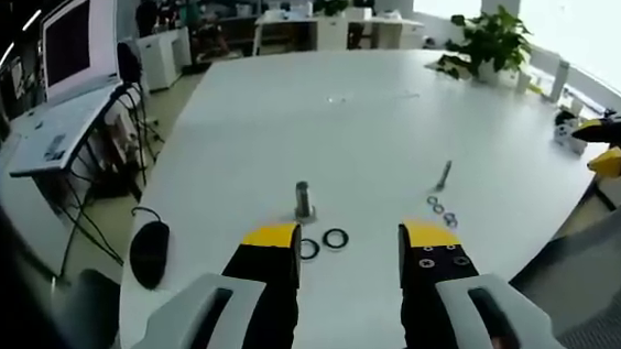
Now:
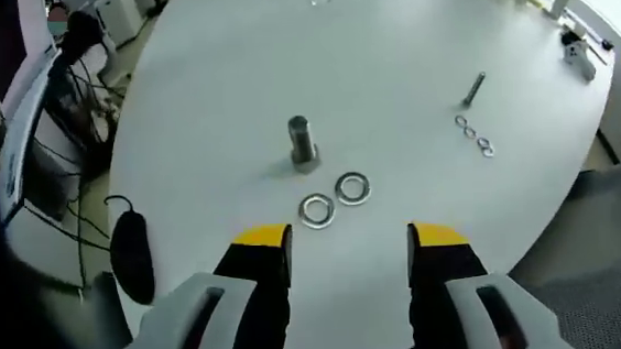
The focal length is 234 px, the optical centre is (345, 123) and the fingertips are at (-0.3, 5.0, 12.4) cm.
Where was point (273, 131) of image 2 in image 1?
[283, 193]
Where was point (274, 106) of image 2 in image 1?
[287, 175]
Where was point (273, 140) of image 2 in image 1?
[282, 199]
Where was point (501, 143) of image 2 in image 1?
[466, 217]
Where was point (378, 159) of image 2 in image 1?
[359, 222]
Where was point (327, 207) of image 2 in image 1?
[314, 249]
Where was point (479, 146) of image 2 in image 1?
[445, 220]
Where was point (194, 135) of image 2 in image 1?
[220, 185]
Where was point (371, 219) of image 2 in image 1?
[346, 262]
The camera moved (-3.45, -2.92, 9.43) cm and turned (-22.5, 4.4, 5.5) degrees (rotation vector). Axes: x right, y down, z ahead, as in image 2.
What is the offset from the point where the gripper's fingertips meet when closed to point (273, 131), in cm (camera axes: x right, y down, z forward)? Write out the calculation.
Same point in image 1: (283, 193)
Lens distortion: too large to triangulate
Depth by eye ≈ 27.0 cm
Right of the camera ≈ -8.6 cm
Down from the camera ≈ 0.9 cm
Offset = (right, down, depth) − fingertips = (-8.6, 0.9, 27.0) − (-0.3, 5.0, 12.4) = (-8.3, -4.1, 14.6) cm
Between the fingers? no
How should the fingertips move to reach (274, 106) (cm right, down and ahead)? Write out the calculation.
Same point in image 1: (287, 175)
Lens distortion: too large to triangulate
Depth by eye ≈ 29.4 cm
Right of the camera ≈ -9.2 cm
Down from the camera ≈ -2.3 cm
Offset = (right, down, depth) − fingertips = (-9.2, -2.3, 29.4) − (-0.3, 5.0, 12.4) = (-8.9, -7.3, 17.0) cm
Between the fingers? no
